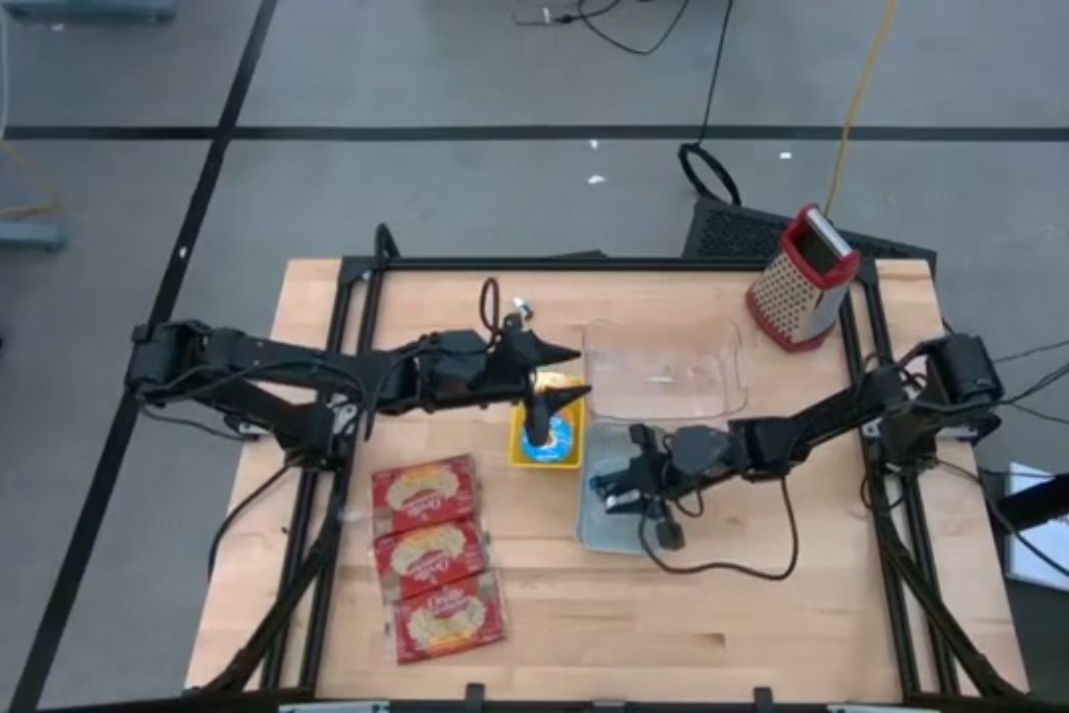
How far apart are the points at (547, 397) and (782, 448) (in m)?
0.304
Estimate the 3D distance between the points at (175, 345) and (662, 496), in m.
0.593
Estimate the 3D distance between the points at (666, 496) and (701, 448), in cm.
8.0
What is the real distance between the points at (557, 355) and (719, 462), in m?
0.261
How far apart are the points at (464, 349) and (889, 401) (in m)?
0.473
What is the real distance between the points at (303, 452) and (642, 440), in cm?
48.9
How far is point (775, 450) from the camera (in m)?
0.801
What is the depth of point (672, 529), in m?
0.829
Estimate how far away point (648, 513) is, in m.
0.861
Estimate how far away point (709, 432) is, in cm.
77.7
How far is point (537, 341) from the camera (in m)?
0.839
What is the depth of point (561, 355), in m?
0.868
